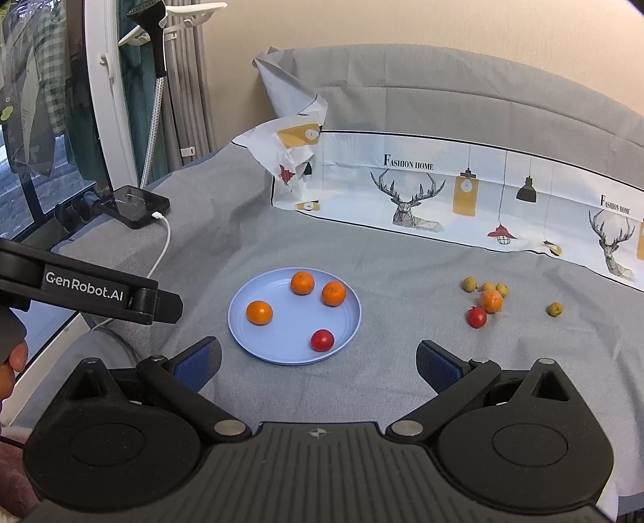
What's the z-distance of the point at 327,457 from the camera? Use mm. Roughly is fine. Answer in JSON.
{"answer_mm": 49}

how far away is the point at 514,102 from the camera in this shot
Use mm. Roughly is fine. Answer in JSON.
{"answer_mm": 526}

Find the distance between the point at 194,209 and the camera. Use mm. Roughly is fine. Answer in JSON.
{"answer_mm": 465}

Find the depth of the point at 446,26. Use mm. Roughly is fine. Answer in JSON.
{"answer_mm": 576}

How far is it from the point at 327,457 over to the point at 560,235? Use mm. Roughly is fine. Answer in JSON.
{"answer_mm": 818}

